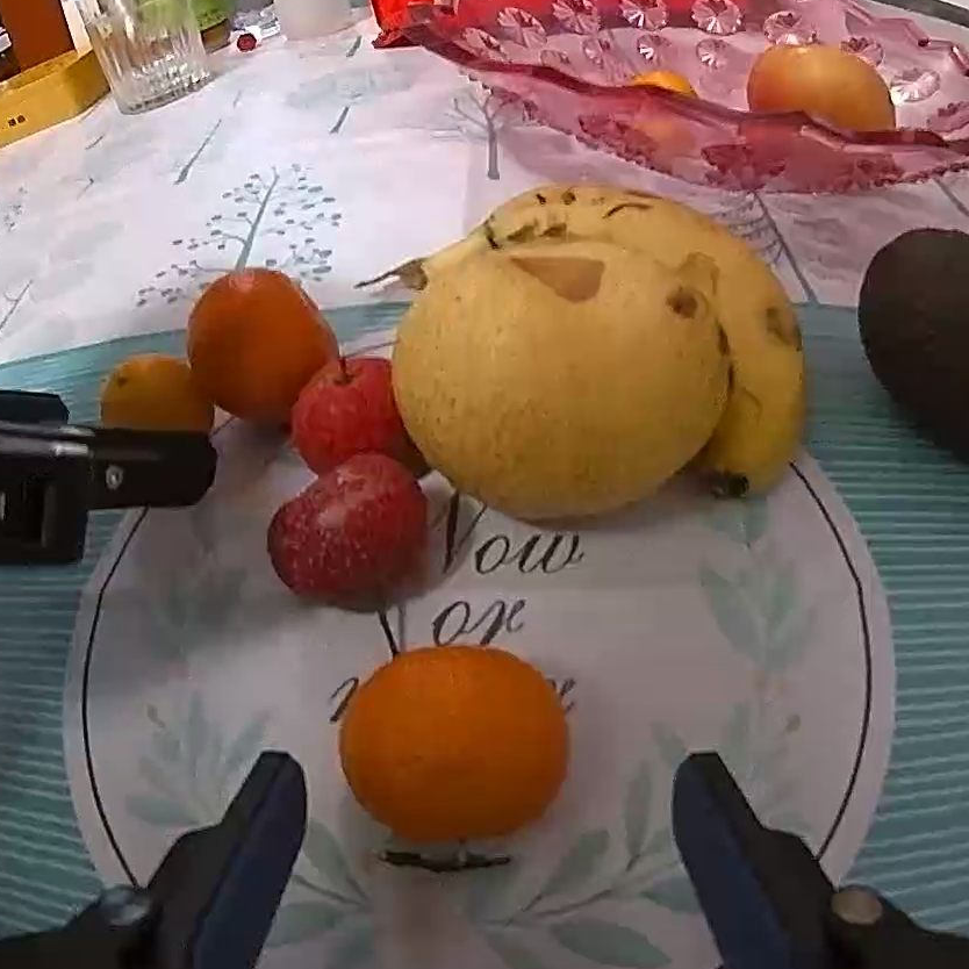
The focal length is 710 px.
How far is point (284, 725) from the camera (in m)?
0.150
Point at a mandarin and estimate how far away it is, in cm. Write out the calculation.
Position in the image: (454, 761)
Edge pixels: (339, 749), (567, 739)
Apparent span = √((567 - 339)² + (749 - 739)²) = 228 px
Physical span ≈ 3.9 cm
Distance from the camera = focal length × physical span / apparent span = 710 × 3.9 / 228 = 12.1 cm
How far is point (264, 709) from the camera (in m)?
0.152
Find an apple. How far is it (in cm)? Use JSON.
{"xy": [818, 87], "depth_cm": 20.7}
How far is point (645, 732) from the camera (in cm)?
14.3
